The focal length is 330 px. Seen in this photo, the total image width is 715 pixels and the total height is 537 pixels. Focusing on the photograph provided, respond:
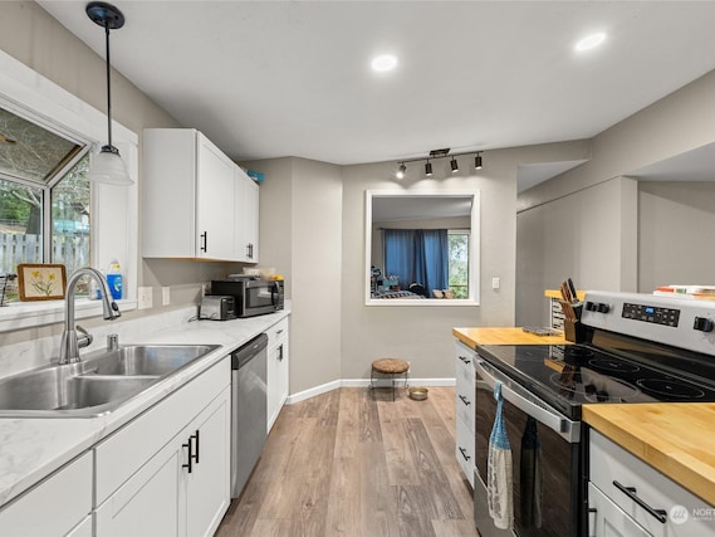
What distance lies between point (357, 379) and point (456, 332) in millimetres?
1954

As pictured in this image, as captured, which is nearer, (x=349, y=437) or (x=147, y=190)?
(x=147, y=190)

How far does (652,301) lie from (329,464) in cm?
202

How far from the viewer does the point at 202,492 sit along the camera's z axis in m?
1.42

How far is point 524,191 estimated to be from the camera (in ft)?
15.9

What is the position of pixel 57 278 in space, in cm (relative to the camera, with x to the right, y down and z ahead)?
(-138, 5, 155)

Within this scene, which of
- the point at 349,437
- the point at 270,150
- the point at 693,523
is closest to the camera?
the point at 693,523

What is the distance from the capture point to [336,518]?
1747 millimetres

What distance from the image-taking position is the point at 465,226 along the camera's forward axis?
742 cm

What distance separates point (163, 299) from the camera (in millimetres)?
2330

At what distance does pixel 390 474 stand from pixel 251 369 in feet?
3.62

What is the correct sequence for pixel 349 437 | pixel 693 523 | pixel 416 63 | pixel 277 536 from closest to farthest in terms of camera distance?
pixel 693 523 < pixel 277 536 < pixel 416 63 < pixel 349 437

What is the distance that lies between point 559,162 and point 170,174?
3664mm

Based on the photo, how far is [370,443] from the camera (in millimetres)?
2504

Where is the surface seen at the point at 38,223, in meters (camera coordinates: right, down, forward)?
(-1.78, -0.25, 1.87)

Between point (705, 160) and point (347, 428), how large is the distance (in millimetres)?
3486

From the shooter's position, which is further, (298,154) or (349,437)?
(298,154)

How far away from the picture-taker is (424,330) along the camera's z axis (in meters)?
3.71

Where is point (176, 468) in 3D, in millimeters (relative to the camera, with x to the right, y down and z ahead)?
(-658, 727, 1220)

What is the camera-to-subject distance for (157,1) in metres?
1.44

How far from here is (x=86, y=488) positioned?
2.60ft

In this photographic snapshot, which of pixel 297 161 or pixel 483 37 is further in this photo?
pixel 297 161

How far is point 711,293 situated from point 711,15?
1420mm
